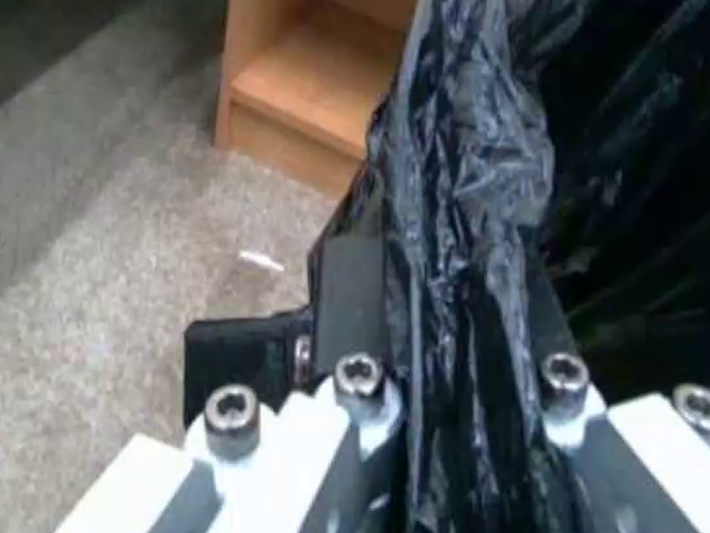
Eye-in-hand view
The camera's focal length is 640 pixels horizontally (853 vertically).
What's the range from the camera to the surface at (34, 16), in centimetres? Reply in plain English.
The surface at (34, 16) appears at a camera distance of 84.4 cm.

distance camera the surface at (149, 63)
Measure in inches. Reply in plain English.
The distance between the lens and the surface at (149, 63) is 33.2 in.

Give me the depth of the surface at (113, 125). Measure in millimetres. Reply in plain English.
In this image, the depth of the surface at (113, 125) is roughly 740 mm.

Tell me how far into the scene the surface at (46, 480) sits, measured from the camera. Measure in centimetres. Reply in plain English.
The distance between the lens and the surface at (46, 480) is 46.8 cm.

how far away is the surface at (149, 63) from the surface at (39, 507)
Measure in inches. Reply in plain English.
Measured point to point, the surface at (39, 507) and the surface at (149, 63) are 20.2 in apart.

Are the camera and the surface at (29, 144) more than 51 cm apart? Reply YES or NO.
YES.

